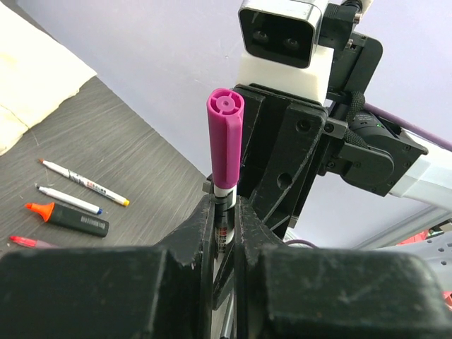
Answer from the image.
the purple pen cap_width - 1.1 centimeters
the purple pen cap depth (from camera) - 8.9 centimeters
